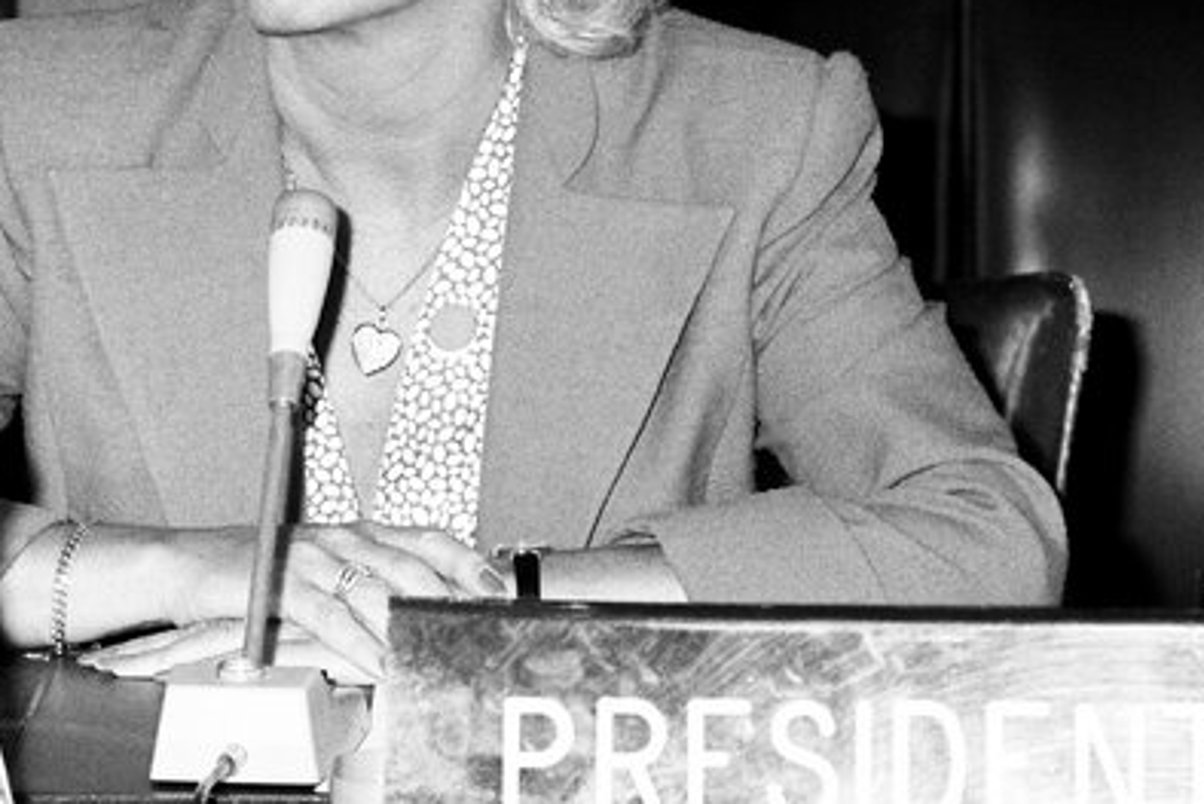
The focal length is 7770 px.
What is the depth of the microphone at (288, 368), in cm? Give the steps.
Opposite edges: (310, 188), (254, 678)
Physical size parallel to the image plane ~ 17.8 cm
Size in the image = sqrt((310 - 254)**2 + (678 - 188)**2) = 493 px
Distance from the camera = focal length * physical size / size in the image = 7770 * 17.8 / 493 = 280.5 cm
